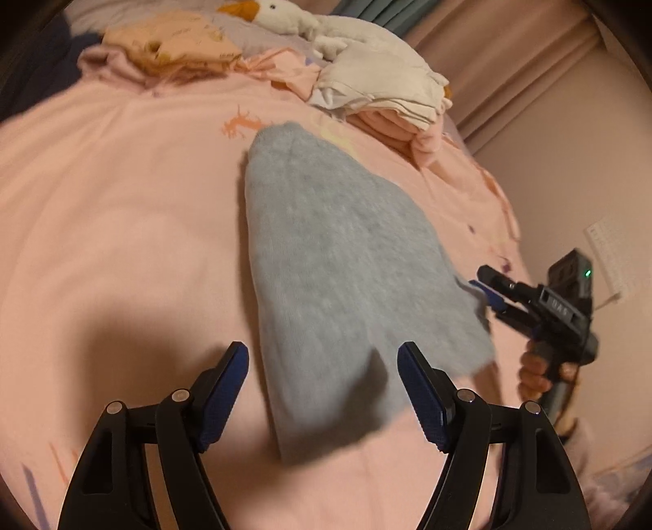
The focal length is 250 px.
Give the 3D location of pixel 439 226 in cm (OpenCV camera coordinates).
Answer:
(19.6, -9.1, 39.4)

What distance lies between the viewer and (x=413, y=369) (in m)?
0.10

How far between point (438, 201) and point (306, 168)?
370 mm

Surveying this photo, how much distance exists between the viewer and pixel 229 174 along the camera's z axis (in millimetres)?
197

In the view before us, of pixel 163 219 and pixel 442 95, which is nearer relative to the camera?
pixel 163 219

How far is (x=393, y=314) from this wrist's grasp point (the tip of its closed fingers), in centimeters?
5.3

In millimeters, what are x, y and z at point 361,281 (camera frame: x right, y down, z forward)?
(22, 1, 149)

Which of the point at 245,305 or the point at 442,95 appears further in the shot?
the point at 442,95

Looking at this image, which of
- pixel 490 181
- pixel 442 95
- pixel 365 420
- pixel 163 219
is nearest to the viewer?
pixel 365 420

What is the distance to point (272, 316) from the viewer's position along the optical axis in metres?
0.12

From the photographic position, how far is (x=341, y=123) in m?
0.38

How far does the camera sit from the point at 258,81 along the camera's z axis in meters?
0.32

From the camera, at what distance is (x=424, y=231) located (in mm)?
223

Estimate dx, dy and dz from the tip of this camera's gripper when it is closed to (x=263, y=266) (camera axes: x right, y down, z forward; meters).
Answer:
(-0.034, -0.042, 0.004)

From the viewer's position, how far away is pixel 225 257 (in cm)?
15.9

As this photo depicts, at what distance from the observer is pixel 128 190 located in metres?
0.13

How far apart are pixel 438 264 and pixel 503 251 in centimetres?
55.5

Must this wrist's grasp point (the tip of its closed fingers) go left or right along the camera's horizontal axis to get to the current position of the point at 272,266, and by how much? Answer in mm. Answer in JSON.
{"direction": "left", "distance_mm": 28}

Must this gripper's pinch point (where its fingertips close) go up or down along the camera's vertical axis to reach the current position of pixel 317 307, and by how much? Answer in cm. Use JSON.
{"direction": "up", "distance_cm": 2.1}

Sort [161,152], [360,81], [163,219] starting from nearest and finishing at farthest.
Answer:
1. [163,219]
2. [161,152]
3. [360,81]

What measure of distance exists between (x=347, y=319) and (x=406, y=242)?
9.8cm

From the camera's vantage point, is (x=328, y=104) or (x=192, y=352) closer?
(x=192, y=352)

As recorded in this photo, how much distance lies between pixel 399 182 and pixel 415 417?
35.2cm

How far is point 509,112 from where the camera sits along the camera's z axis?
1.02 m

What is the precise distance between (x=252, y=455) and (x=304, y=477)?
1.39 inches

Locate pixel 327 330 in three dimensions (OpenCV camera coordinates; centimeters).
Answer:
(0.1, 2.5, 12.3)

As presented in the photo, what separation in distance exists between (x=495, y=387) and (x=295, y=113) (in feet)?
1.62
